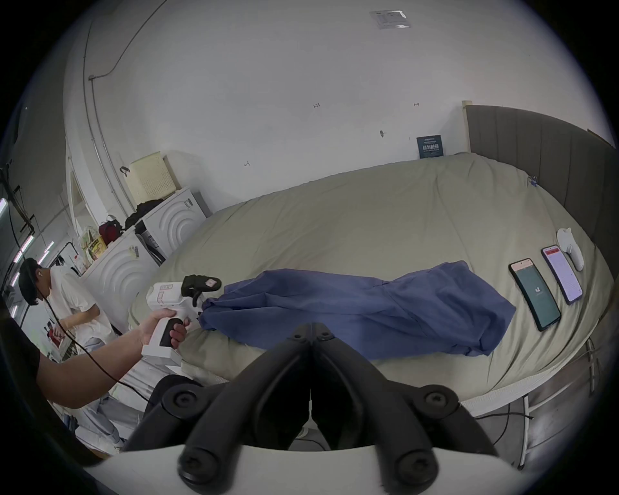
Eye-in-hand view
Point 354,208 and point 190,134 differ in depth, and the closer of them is point 354,208.
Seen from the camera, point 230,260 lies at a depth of 643 mm.
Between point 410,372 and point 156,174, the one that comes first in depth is point 410,372.
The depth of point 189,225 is 1323 mm.
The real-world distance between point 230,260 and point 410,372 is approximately 640 mm.
